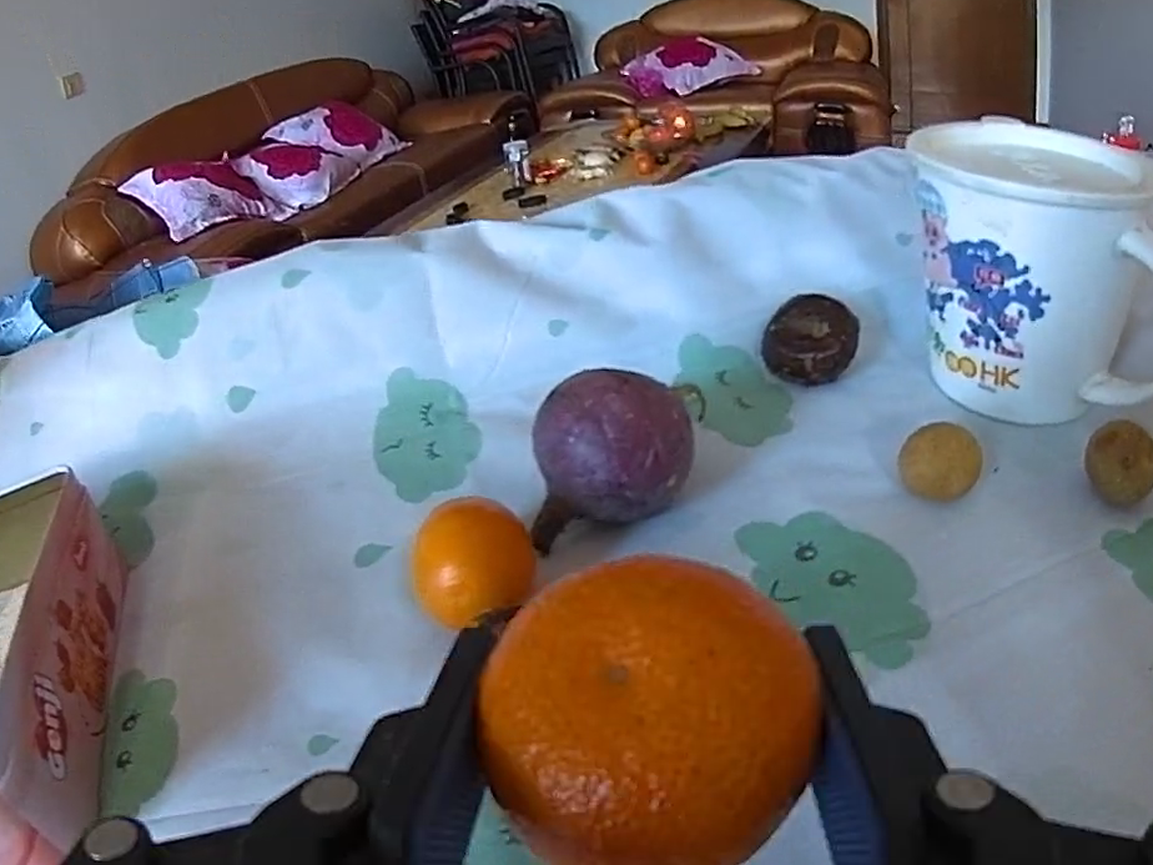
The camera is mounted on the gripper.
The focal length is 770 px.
which is longer irl, the dark brown round fruit seen at 810,341 or the white lidded mug
=> The white lidded mug
If the robot picked up the dark brown round fruit seen at 810,341, would it need to carry it left or right to reach the purple passion fruit seen at 614,447?
=> Left
Is the purple passion fruit seen at 614,447 broader than 3 inches? True or false?
=> False
In the frame, which way do you look from the white lidded mug to find the purple passion fruit seen at 614,447: down or up?
=> Down
